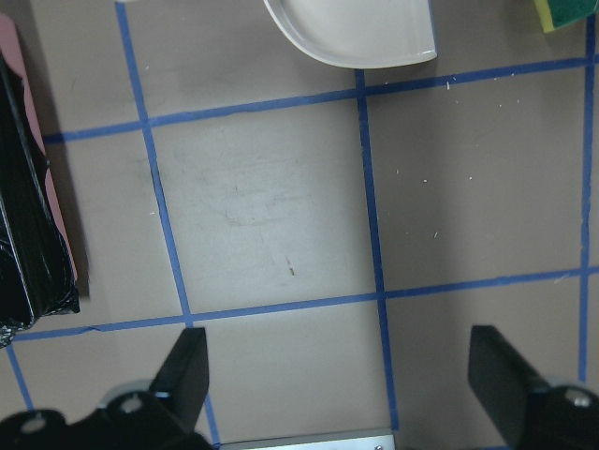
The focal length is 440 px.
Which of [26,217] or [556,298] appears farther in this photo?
[556,298]

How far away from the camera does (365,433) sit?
0.576 metres

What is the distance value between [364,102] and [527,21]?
18.3cm

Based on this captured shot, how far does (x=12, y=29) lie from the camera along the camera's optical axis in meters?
0.454

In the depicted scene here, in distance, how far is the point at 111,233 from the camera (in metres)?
0.515

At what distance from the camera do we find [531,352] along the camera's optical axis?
0.542 m

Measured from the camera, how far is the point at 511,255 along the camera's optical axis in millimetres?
510

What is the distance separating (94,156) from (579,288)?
0.584 m

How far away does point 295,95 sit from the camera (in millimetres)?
470

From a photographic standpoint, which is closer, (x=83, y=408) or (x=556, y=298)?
(x=556, y=298)

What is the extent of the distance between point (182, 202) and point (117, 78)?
0.149m

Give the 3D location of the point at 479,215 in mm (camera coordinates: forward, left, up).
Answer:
(499, -197, 10)

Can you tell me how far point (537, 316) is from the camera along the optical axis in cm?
52.9

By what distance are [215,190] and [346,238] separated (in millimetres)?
160

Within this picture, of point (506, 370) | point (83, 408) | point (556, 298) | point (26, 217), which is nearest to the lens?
point (506, 370)

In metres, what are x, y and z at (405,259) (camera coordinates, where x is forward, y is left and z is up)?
(0.514, -0.116, -0.041)

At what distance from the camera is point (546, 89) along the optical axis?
18.20 inches

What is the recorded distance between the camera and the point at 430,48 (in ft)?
1.460

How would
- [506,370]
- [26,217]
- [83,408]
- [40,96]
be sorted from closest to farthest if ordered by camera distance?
[506,370] < [26,217] < [40,96] < [83,408]

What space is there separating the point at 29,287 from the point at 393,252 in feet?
1.263

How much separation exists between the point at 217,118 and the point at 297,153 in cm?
9.4

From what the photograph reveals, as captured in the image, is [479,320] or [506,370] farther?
[479,320]

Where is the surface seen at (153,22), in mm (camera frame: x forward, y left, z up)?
(454, 159, 210)
